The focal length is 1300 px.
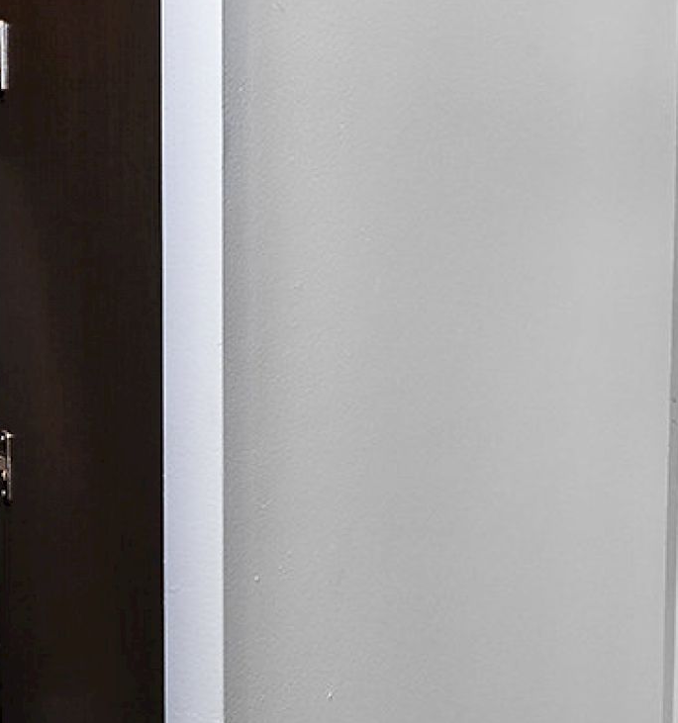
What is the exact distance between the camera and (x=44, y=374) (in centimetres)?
121

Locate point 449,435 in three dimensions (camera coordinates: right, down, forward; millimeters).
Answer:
(67, 45, 792)

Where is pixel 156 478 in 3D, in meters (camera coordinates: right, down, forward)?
(-0.13, 0.08, 0.94)

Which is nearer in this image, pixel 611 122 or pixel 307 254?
pixel 307 254

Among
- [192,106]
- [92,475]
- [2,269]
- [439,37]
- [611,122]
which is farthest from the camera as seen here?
[2,269]

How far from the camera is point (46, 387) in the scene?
1205mm

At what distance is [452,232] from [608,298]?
19 cm

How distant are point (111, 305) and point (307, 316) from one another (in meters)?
0.37

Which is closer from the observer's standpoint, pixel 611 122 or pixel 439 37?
pixel 439 37

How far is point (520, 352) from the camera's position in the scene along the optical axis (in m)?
0.84

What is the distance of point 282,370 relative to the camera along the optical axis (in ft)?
2.23

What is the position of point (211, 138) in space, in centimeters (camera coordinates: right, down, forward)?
(-6, -11, 64)

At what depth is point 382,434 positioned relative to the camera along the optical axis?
2.44 feet

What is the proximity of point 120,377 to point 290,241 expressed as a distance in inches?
14.6

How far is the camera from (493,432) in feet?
2.72

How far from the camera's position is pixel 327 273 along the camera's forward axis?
700 millimetres

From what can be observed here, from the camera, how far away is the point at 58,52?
113 cm

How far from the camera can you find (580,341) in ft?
2.96

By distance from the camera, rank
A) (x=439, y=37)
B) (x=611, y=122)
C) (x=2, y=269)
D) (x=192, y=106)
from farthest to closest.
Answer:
(x=2, y=269) > (x=611, y=122) > (x=439, y=37) > (x=192, y=106)

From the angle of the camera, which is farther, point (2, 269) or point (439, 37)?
point (2, 269)

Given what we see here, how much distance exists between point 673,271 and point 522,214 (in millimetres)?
212

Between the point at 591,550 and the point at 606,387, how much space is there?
117 millimetres

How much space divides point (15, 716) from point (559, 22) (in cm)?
94
